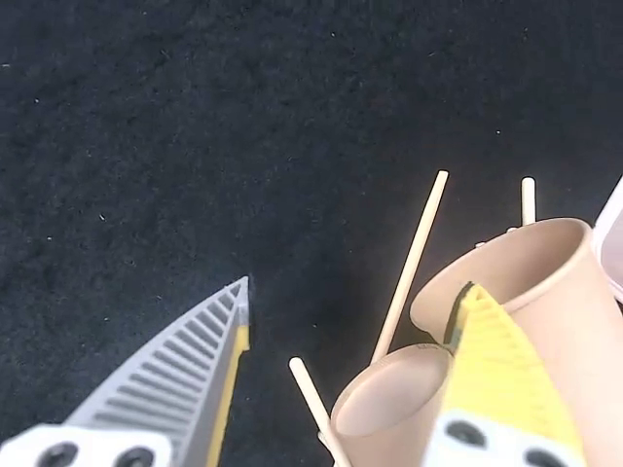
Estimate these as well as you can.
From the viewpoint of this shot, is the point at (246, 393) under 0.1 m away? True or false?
false

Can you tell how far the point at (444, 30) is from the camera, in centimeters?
I'd say 22.3 cm.

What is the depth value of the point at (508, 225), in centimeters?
22.0 cm, roughly.

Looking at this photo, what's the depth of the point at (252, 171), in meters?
Its depth is about 0.202 m.

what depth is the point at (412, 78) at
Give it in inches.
That's 8.6 in.

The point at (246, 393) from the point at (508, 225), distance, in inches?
5.9 in or so.

